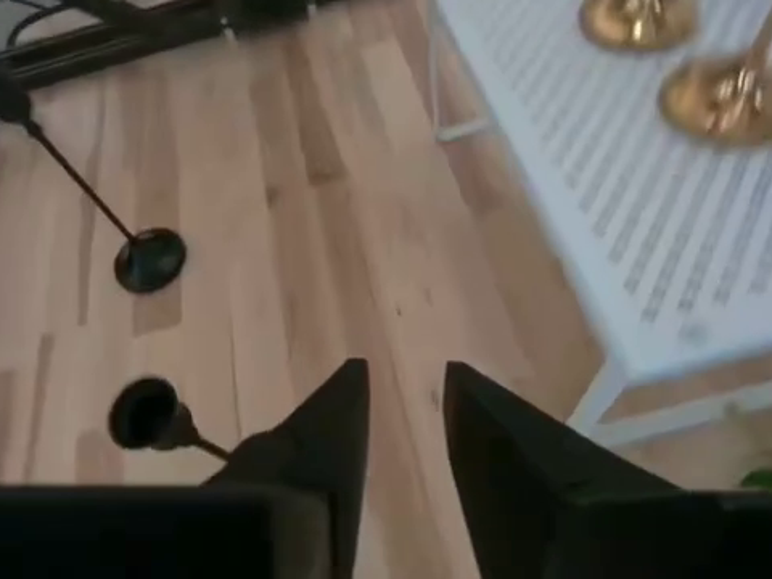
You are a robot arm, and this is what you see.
Test item: indicate whether the gold holder @ x=734, y=97 is located left or right of the gripper. Right
